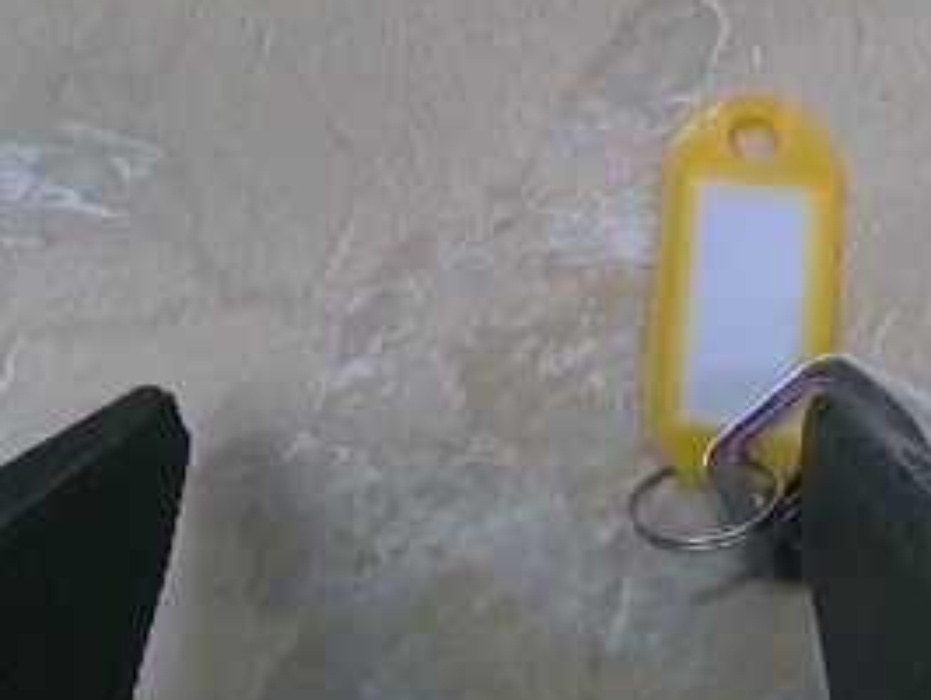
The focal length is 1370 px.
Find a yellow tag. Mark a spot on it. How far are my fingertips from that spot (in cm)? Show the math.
Where the fingertips would meet: at (491, 427), depth ≈ 14.8 cm
Yellow tag: at (754, 183), depth ≈ 16.9 cm
Ahead = object depth - fingertip depth = 16.9 - 14.8 = 2.1 cm
Right of the fingertips ≈ 3.1 cm
Down from the fingertips ≈ -2.7 cm
Distance = √(ahead² + right² + down²) = √(2.1² + 3.1² + (-2.7)²) = 4.6 cm
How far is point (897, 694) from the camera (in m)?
0.11
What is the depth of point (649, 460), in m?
0.16
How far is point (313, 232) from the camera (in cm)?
16.8
